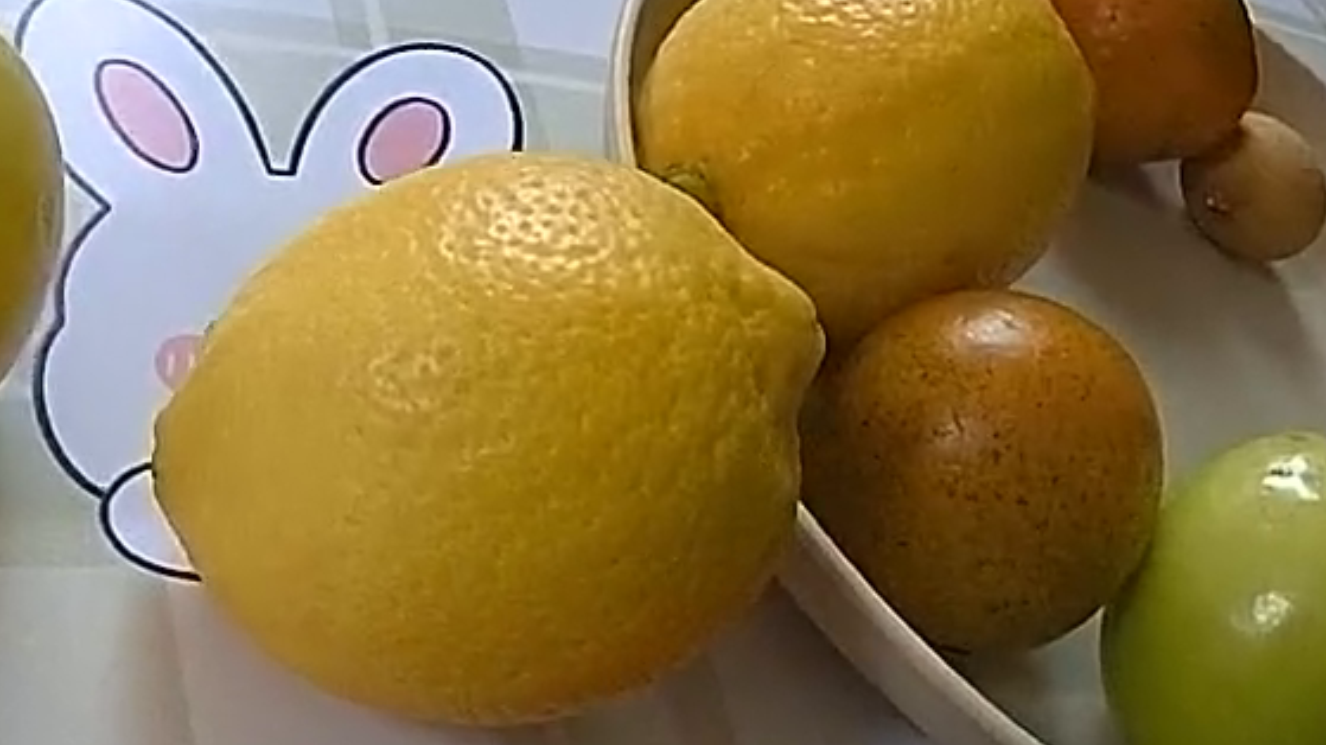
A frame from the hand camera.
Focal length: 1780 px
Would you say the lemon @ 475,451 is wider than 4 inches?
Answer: No.
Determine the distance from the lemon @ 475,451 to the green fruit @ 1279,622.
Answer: approx 4.0 inches
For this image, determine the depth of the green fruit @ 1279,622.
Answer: Around 7.9 inches.
